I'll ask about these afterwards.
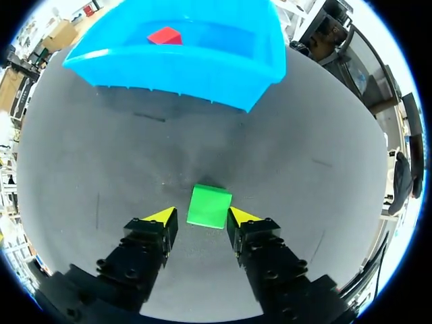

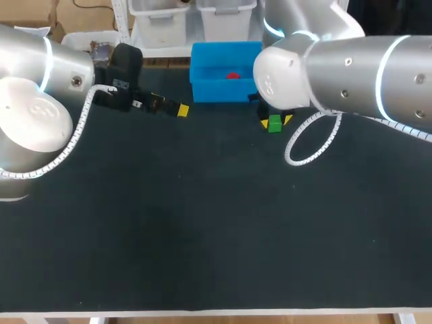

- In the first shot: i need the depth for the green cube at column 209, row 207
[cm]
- Around 10 centimetres
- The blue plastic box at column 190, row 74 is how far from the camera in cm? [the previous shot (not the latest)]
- Around 10 centimetres
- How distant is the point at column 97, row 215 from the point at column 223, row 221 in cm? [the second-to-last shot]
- Around 15 centimetres
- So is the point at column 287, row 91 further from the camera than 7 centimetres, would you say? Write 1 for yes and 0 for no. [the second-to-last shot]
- 1
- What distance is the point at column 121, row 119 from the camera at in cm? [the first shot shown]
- Around 13 centimetres
